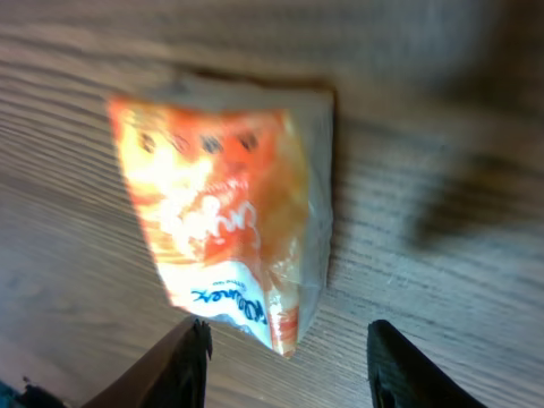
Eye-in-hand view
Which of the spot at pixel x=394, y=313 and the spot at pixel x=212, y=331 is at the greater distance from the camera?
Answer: the spot at pixel x=212, y=331
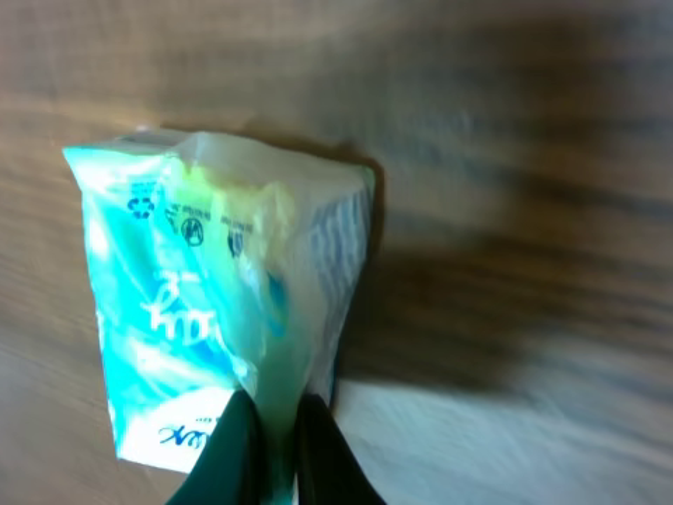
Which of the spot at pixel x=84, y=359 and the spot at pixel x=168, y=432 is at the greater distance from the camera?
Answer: the spot at pixel x=84, y=359
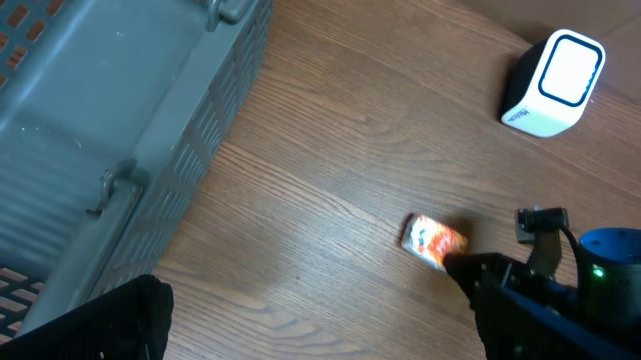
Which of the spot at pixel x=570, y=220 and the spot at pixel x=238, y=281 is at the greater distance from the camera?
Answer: the spot at pixel x=570, y=220
